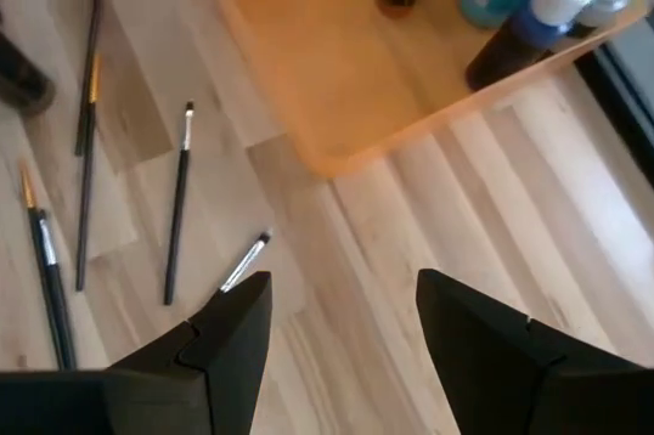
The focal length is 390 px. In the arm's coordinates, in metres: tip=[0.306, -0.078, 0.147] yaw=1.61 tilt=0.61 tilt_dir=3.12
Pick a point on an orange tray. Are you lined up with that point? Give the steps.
Orange tray: pixel (342, 82)
Spot straight below the gripper: (320, 303)
Offset right in the picture ≈ 0.016 m
Offset up in the picture ≈ 0.164 m
Picture right, in the arm's axes = (cos(yaw), sin(yaw)) = (cos(1.61), sin(1.61)) = (-0.039, 0.999)
Picture up, in the arm's axes = (-sin(yaw), cos(yaw)) = (-0.999, -0.039)
Move = offset right × picture right + offset up × picture up = 0.016 × (-0.039, 0.999) + 0.164 × (-0.999, -0.039) = (-0.164, 0.010) m
New position = tip + move = (0.306, -0.078) + (-0.164, 0.010) = (0.142, -0.068) m
Length of the move = √((-0.164)² + 0.010²) = 0.164 m
Lined up (within 0.02 m)? 0.164 ≥ 0.02, so no
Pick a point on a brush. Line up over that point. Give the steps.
Brush: pixel (242, 261)
Spot straight below the gripper: (320, 303)
Offset right in the picture ≈ -0.052 m
Offset up in the picture ≈ 0.027 m
Picture right, in the arm's axes = (cos(yaw), sin(yaw)) = (cos(1.61), sin(1.61)) = (-0.039, 0.999)
Picture up, in the arm's axes = (-sin(yaw), cos(yaw)) = (-0.999, -0.039)
Move = offset right × picture right + offset up × picture up = -0.052 × (-0.039, 0.999) + 0.027 × (-0.999, -0.039) = (-0.025, -0.053) m
New position = tip + move = (0.306, -0.078) + (-0.025, -0.053) = (0.281, -0.131) m
Length of the move = √((-0.025)² + (-0.053)²) = 0.059 m
Lined up already (within 0.02 m)? 0.059 ≥ 0.02, so no
